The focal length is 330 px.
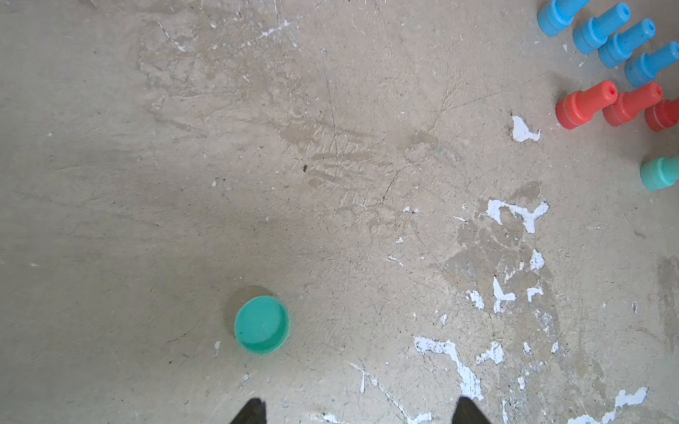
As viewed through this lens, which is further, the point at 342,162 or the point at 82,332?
the point at 342,162

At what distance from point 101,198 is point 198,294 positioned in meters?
0.06

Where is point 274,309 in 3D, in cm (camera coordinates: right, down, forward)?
(-3.2, 4.7, 16.8)

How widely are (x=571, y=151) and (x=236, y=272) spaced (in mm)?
282

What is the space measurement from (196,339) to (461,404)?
0.12m

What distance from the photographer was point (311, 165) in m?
0.20

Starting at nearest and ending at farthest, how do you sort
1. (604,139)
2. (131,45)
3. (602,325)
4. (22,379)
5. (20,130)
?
(22,379), (20,130), (131,45), (602,325), (604,139)

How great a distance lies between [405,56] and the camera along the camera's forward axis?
0.24 meters

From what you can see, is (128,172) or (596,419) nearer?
(128,172)

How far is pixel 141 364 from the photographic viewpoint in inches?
5.93

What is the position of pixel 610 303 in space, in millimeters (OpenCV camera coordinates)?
(221, 70, 248)

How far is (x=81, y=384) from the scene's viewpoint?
0.14 meters

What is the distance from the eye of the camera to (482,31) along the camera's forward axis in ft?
0.88

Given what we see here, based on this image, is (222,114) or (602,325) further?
(602,325)

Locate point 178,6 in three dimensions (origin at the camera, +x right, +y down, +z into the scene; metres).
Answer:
(-0.087, -0.105, 0.194)

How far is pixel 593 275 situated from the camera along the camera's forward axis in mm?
248

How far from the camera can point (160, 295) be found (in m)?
0.16

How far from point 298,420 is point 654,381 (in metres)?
0.29

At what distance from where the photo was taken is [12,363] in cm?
13.9

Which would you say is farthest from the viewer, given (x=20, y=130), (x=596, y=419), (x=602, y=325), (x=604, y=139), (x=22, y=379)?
(x=604, y=139)

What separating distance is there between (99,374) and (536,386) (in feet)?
0.82

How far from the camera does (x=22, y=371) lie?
13.9cm

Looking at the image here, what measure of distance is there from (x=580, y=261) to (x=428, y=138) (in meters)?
0.16
